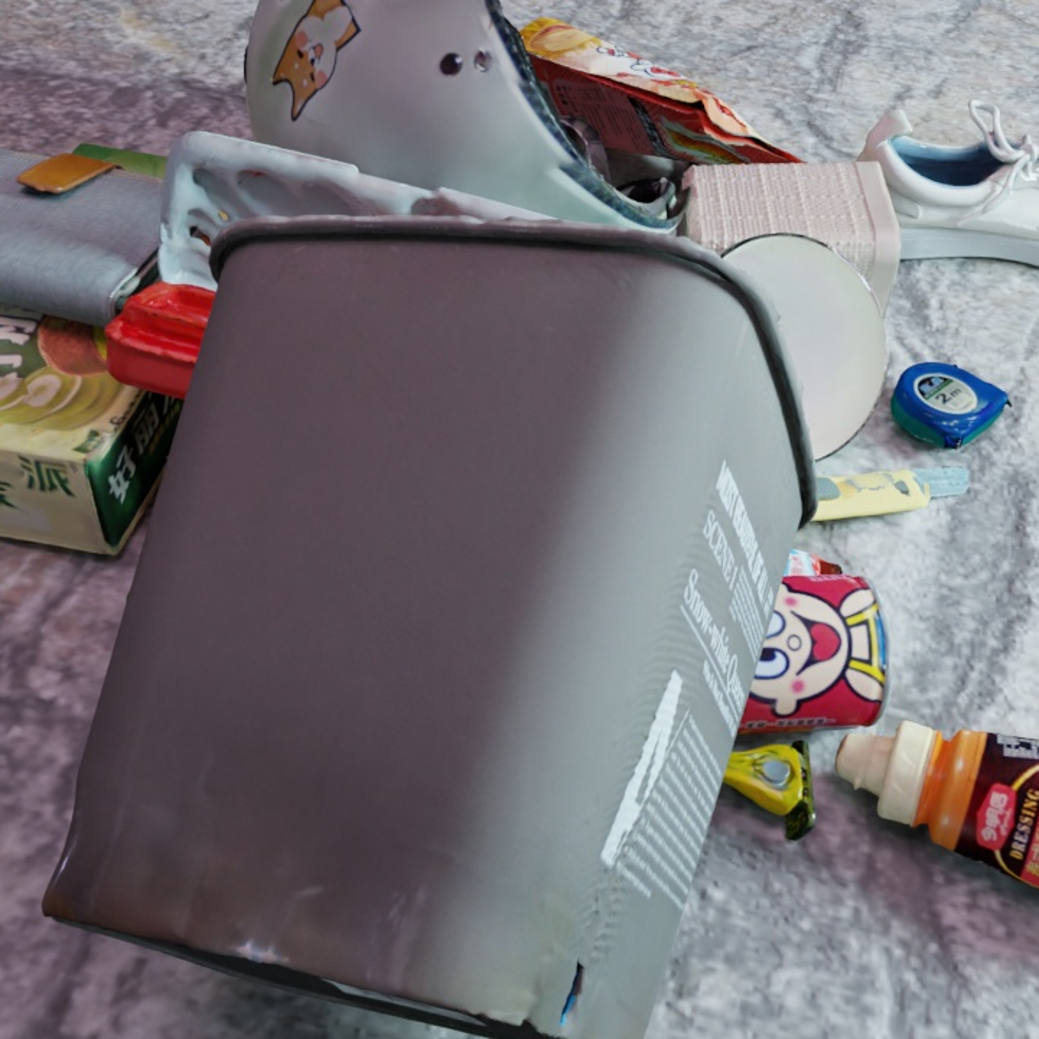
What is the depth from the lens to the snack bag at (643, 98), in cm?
81.8
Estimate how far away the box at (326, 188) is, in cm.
57.5
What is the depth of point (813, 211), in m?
0.700
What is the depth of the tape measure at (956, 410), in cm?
71.9
